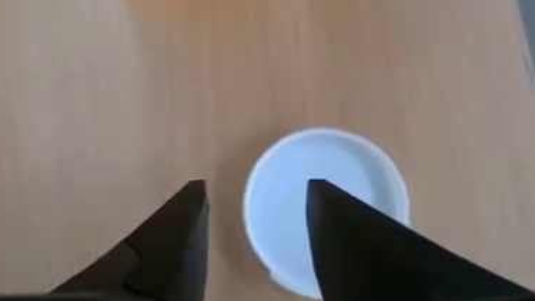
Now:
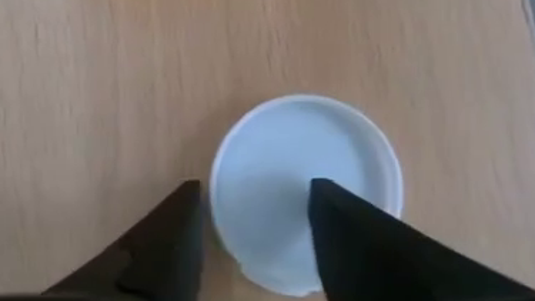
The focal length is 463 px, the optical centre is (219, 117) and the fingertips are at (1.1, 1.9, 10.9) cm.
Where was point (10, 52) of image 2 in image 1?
[88, 94]
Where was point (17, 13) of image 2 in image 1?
[94, 63]
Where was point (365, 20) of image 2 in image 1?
[382, 67]
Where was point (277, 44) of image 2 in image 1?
[307, 86]
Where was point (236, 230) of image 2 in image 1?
[266, 241]
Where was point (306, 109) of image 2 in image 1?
[328, 140]
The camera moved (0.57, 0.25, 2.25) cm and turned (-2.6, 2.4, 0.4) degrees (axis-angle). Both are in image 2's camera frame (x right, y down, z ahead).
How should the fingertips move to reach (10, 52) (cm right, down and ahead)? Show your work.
Match in image 1: (88, 94)
Lens distortion: small
Corrected for the turn = (88, 94) rotated by (2.6, -2.4, -0.4) degrees = (66, 73)
Shift in x = 66 - 10 = 56 px
Pixels from centre = 66 - 219 = -153 px
Depth = (focal length · move right - pixels from centre · move ahead) / shift = (463 · 0.57 - (-153) · 2.25) / 56 = (263.91 - (-344.25)) / 56 = 608.16 / 56 = 10.9 cm
Right of the camera = (x - centre x) · depth / focal length = (10 - 219) · 10.9 / 463 = -4.9 cm
Down from the camera = (y - centre y) · depth / focal length = (52 - 117) · 10.9 / 463 = -1.5 cm
Offset = (right, down, depth) - fingertips = (-4.9, -1.5, 10.9) - (1.1, 1.9, 10.9) = (-6.0, -3.4, 0.0) cm
Between the fingers? no
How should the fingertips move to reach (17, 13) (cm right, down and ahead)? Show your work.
Match in image 1: (94, 63)
Lens distortion: small
Corrected for the turn = (94, 63) rotated by (2.6, -2.4, -0.4) degrees = (72, 42)
Shift in x = 72 - 17 = 55 px
Pixels from centre = 72 - 219 = -147 px
Depth = (focal length · move right - pixels from centre · move ahead) / shift = (463 · 0.57 - (-147) · 2.25) / 55 = (263.91 - (-330.75)) / 55 = 594.66 / 55 = 10.8 cm
Right of the camera = (x - centre x) · depth / focal length = (17 - 219) · 10.8 / 463 = -4.7 cm
Down from the camera = (y - centre y) · depth / focal length = (13 - 117) · 10.8 / 463 = -2.4 cm
Offset = (right, down, depth) - fingertips = (-4.7, -2.4, 10.8) - (1.1, 1.9, 10.9) = (-5.8, -4.3, -0.1) cm
Between the fingers? no
